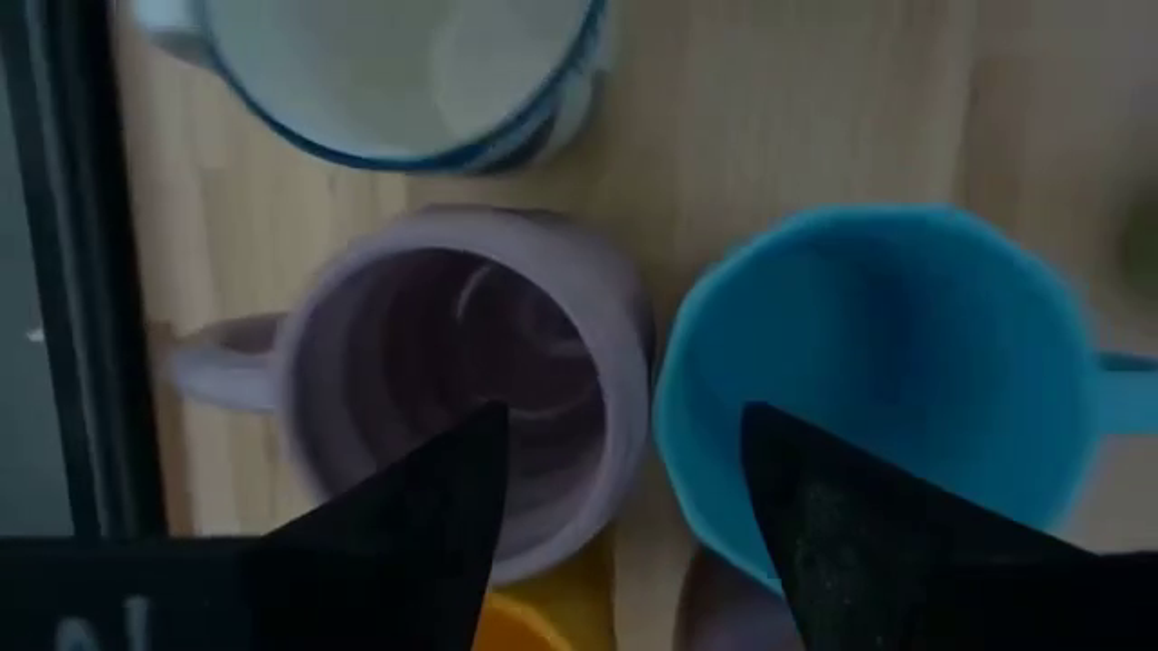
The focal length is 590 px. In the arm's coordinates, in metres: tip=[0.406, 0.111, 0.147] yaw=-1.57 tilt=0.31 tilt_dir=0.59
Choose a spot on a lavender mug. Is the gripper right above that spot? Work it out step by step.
Lavender mug: at (388, 364)
Spot straight below the gripper: (638, 430)
Gap right in the image ≈ -0.066 m
Gap up in the image ≈ 0.008 m
Image right, in the arm's axes = (cos(yaw), sin(yaw)) = (cos(-1.57), sin(-1.57)) = (0.001, -1.000)
Image up, in the arm's axes = (-sin(yaw), cos(yaw)) = (1.000, 0.001)
Move = gap right × image right + gap up × image up = -0.066 × (0.001, -1.000) + 0.008 × (1.000, 0.001) = (0.008, 0.066) m
Target = tip + move = (0.406, 0.111) + (0.008, 0.066) = (0.414, 0.177) m
Length of the move = √(0.008² + 0.066²) = 0.066 m
Lined up (within 0.02 m)? 0.066 ≥ 0.02, so no
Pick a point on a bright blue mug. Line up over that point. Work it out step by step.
Bright blue mug: at (789, 333)
Spot straight below the gripper: (638, 430)
Gap right in the image ≈ 0.043 m
Gap up in the image ≈ 0.010 m
Image right, in the arm's axes = (cos(yaw), sin(yaw)) = (cos(-1.57), sin(-1.57)) = (0.001, -1.000)
Image up, in the arm's axes = (-sin(yaw), cos(yaw)) = (1.000, 0.001)
Move = gap right × image right + gap up × image up = 0.043 × (0.001, -1.000) + 0.010 × (1.000, 0.001) = (0.010, -0.043) m
Target = tip + move = (0.406, 0.111) + (0.010, -0.043) = (0.416, 0.068) m
Length of the move = √(0.010² + (-0.043)²) = 0.044 m
Lined up already (within 0.02 m)? 0.044 ≥ 0.02, so no
